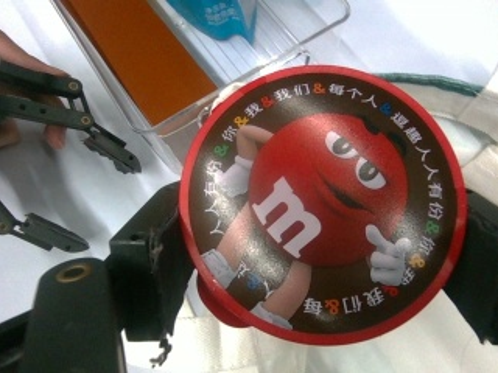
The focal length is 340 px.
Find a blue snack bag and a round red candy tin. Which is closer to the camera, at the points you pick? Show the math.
Blue snack bag: at (221, 17), depth ≈ 27.4 cm
Round red candy tin: at (322, 198), depth ≈ 8.1 cm
Comparison: 8.1 < 27.4
Answer: round red candy tin
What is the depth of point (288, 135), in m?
0.08
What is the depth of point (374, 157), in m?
0.08
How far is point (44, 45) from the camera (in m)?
0.30
